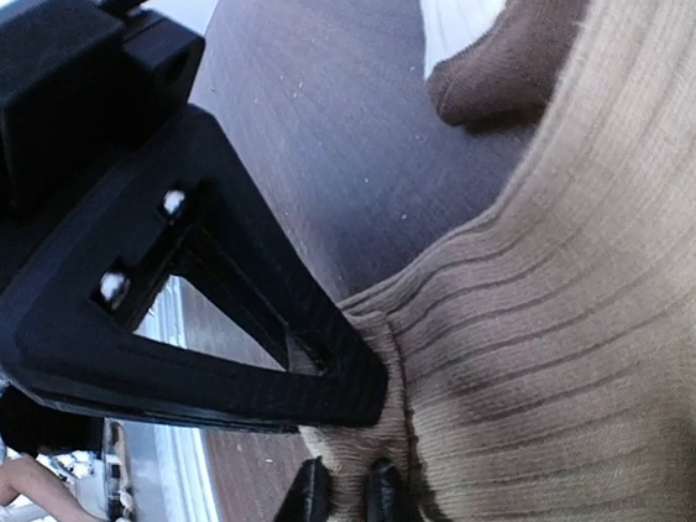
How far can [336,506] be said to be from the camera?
0.073 m

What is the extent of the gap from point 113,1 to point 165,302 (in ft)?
1.110

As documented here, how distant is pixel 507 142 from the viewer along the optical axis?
0.275 feet

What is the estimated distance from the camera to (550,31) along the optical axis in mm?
64

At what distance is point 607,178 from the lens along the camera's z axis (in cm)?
5.6

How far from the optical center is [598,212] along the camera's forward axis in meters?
0.058

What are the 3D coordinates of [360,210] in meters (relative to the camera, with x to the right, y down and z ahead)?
(0.004, -0.015, 0.126)

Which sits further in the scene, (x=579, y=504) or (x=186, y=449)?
(x=186, y=449)

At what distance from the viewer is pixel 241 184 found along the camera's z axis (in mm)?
86

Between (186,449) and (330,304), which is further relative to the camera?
(186,449)

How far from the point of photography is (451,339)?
8.4 cm

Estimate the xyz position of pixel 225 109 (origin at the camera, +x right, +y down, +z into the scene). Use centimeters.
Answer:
(-8.7, -10.8, 27.7)

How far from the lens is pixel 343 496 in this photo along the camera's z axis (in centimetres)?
7.6

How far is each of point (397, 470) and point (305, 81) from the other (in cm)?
15.5

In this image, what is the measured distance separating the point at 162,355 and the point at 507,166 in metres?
0.077

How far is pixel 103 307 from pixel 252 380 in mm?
30

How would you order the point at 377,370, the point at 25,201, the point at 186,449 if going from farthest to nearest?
the point at 186,449, the point at 377,370, the point at 25,201

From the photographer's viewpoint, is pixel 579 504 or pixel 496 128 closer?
pixel 579 504

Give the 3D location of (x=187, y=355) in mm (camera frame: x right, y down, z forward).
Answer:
(-28, 16, 68)

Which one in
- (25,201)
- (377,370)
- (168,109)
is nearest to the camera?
(25,201)

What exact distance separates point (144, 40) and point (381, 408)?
0.300 ft

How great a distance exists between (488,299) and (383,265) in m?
0.040

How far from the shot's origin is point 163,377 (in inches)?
2.49
